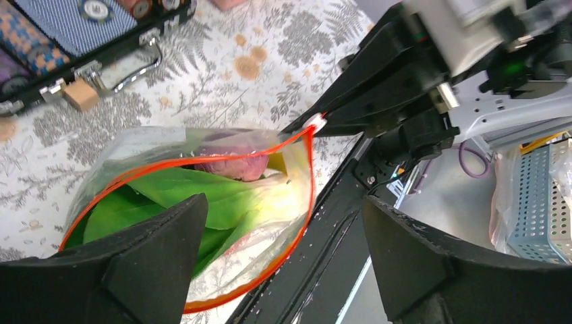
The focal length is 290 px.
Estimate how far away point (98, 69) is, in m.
0.361
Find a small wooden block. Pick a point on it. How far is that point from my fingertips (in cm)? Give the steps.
Where the fingertips would meet: pixel (283, 201), depth ≈ 14.9 cm
Small wooden block: pixel (80, 94), depth ≈ 34.7 cm
Ahead = object depth − fingertip depth = 34.7 − 14.9 = 19.8 cm
Right of the fingertips ≈ -24.8 cm
Down from the fingertips ≈ -10.4 cm
Straight-line distance = √(ahead² + right² + down²) = √(19.8² + (-24.8)² + (-10.4)²) = 33.4 cm
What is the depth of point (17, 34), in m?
0.316
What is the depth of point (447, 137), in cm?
43.1
